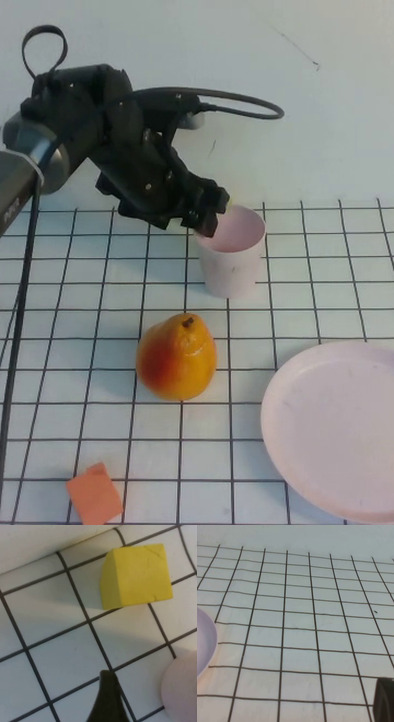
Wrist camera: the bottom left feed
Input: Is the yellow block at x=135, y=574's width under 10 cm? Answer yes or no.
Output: Yes.
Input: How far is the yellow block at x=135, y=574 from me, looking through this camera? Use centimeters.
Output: 18.3 cm.
